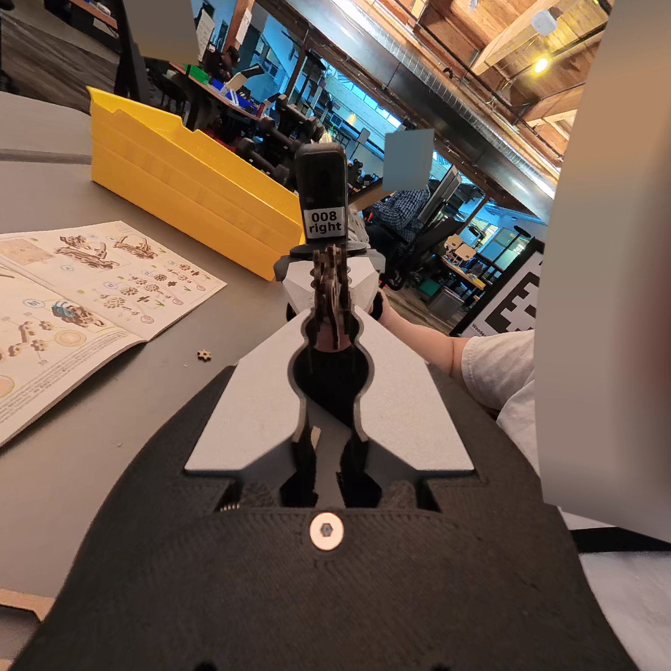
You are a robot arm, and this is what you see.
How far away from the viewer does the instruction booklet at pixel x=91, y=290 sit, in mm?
236 millimetres.
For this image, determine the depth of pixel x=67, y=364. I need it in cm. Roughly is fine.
17 centimetres.
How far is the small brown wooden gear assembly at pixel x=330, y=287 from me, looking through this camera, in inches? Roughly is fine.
5 inches.
